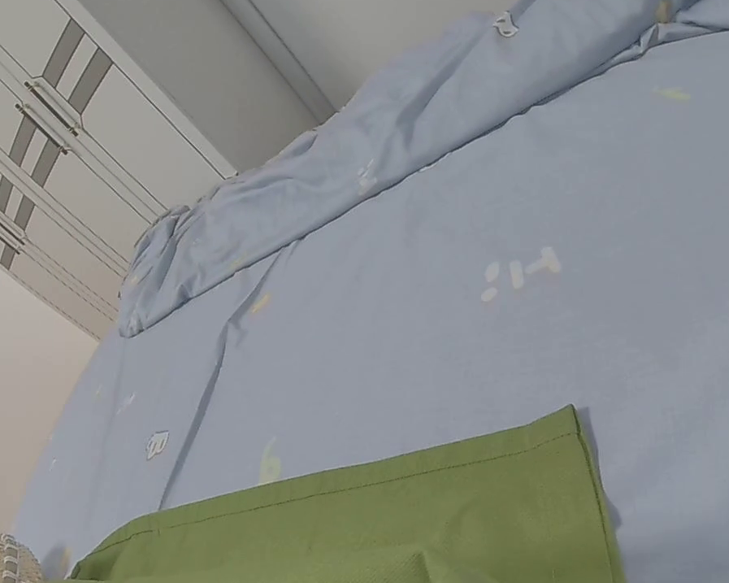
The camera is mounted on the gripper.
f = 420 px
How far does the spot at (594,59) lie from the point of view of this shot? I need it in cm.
Depth: 38cm.
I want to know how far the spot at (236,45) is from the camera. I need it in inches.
That's 53in.
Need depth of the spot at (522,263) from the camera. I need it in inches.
The camera is 10in from the spot at (522,263).
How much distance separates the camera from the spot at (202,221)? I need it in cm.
The spot at (202,221) sits about 84cm away.
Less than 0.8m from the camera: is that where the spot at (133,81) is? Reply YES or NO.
NO
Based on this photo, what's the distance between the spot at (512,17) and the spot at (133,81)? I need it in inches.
They're about 40in apart.
